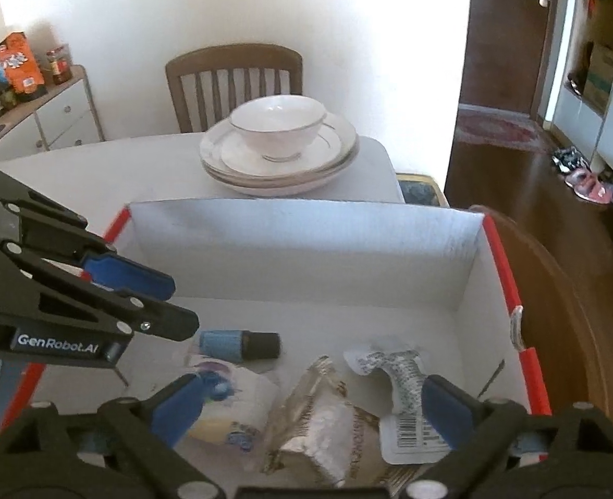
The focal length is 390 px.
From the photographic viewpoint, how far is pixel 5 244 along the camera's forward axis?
118 millimetres

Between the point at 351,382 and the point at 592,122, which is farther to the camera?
the point at 592,122

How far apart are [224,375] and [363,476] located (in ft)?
0.356

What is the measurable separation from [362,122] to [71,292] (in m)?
1.240

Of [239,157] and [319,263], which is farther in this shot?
[239,157]

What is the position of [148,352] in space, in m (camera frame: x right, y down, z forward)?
(-0.137, 0.085, 0.306)

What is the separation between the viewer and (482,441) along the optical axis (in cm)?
6.7

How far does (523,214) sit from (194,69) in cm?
158.1

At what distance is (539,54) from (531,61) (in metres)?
0.098

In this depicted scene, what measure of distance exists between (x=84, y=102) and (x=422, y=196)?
4.161 feet

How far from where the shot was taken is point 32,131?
939mm

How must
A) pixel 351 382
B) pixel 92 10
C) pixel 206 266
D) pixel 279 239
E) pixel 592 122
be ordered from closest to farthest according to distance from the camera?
1. pixel 351 382
2. pixel 279 239
3. pixel 206 266
4. pixel 92 10
5. pixel 592 122

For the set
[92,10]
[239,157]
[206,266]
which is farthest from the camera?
[92,10]

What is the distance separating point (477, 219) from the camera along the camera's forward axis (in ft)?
0.848

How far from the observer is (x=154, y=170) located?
54.7cm

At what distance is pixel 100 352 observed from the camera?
0.417ft

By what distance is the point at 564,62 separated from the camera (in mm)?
2099

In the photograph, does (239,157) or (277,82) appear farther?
(277,82)

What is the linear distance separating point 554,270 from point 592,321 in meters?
1.257

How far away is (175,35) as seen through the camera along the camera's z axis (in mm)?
1080

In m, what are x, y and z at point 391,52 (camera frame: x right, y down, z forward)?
(0.256, -0.618, 1.079)

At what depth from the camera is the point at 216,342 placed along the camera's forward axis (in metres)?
0.283

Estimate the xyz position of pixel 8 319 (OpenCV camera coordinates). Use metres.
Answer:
(-0.090, 0.018, 0.091)
